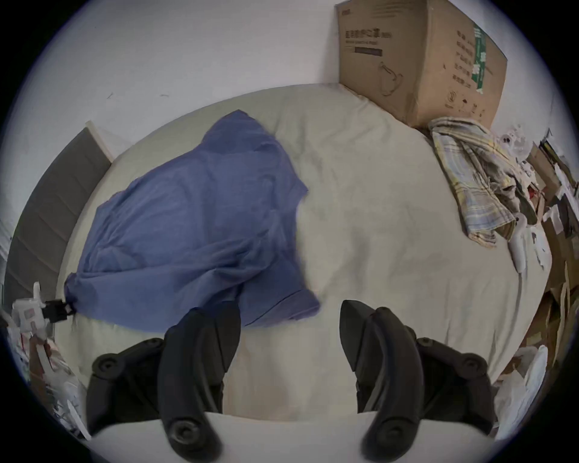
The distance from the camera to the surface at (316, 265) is 18 cm.
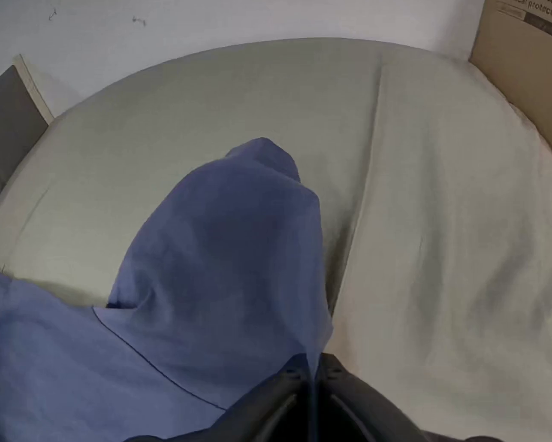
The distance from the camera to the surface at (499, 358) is 9 cm.
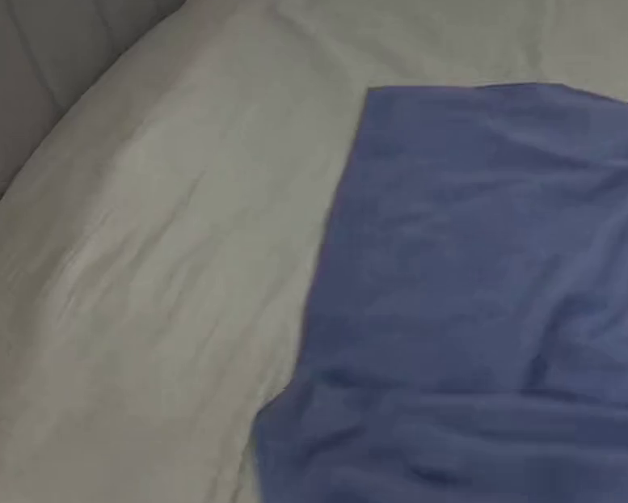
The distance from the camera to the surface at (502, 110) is 32 cm.
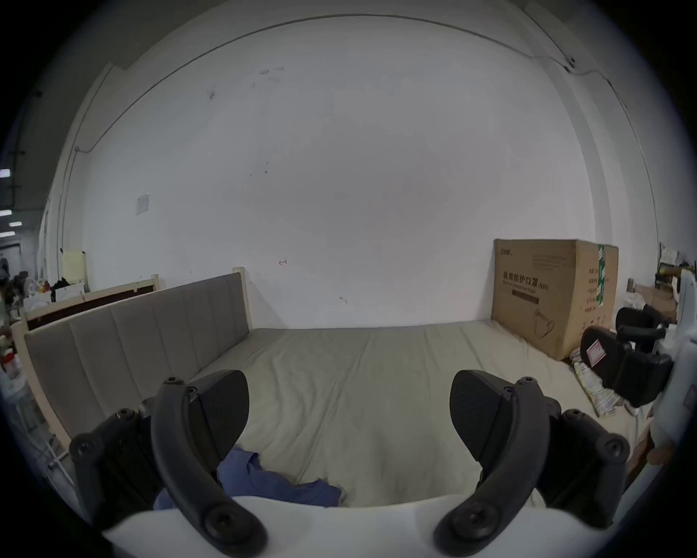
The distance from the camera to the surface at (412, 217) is 104 cm.
